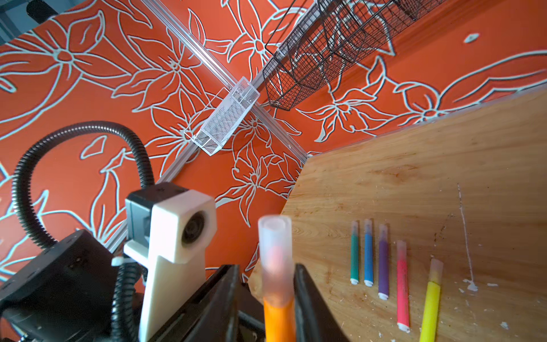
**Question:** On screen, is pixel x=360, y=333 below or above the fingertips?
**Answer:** Below

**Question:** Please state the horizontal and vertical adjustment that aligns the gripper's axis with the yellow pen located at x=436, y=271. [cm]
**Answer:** Right 26.9 centimeters, down 18.8 centimeters

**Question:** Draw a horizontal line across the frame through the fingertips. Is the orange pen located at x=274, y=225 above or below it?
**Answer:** Above

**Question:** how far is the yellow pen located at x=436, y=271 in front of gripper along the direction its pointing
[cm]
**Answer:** 13.5 centimeters

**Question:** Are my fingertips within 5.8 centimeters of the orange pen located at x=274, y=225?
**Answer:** Yep

